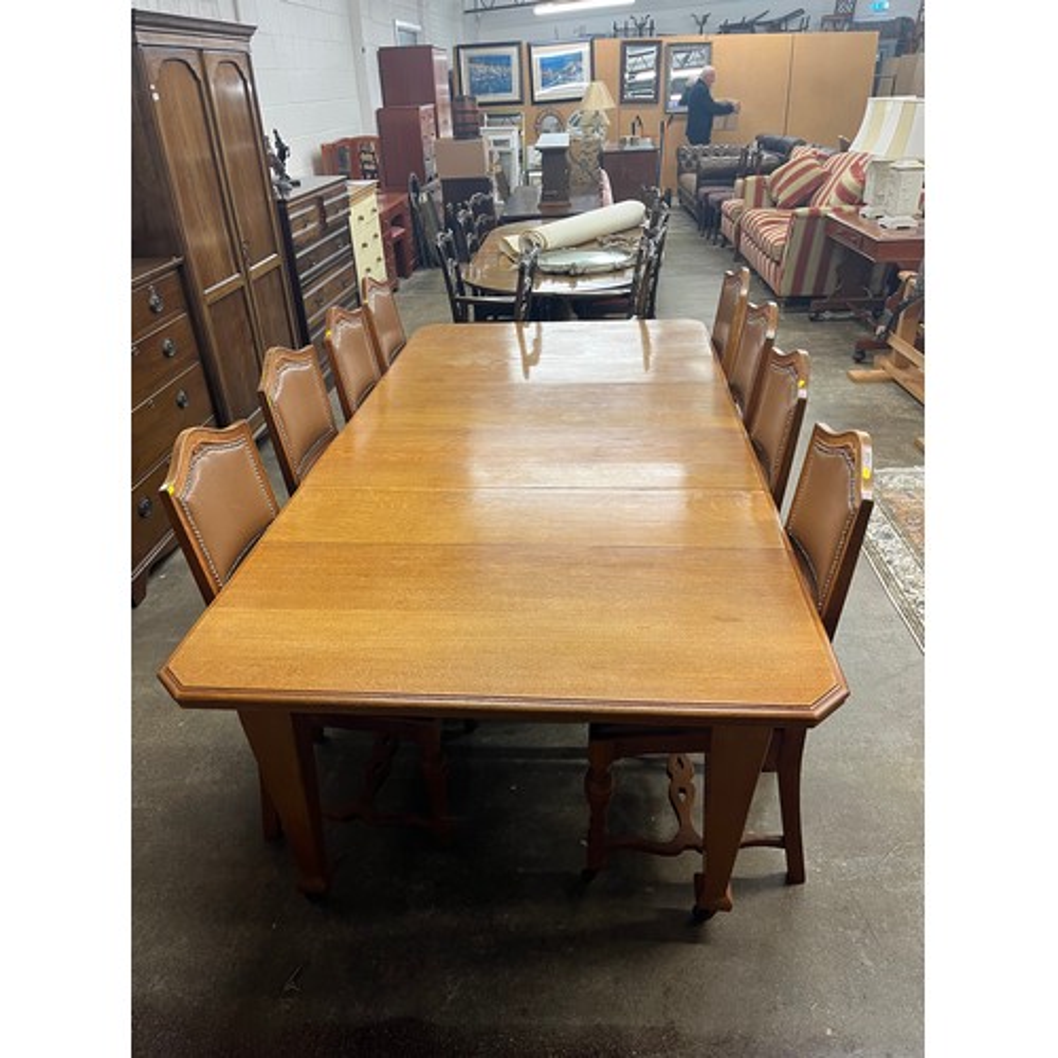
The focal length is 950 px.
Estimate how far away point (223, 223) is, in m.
3.391
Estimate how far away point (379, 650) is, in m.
1.715
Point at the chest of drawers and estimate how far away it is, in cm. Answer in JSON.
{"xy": [157, 403], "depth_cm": 297.4}
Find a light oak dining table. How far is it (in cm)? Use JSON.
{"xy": [527, 568], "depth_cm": 187.0}
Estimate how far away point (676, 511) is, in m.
2.007
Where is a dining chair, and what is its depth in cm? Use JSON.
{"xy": [826, 585], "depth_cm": 182.8}
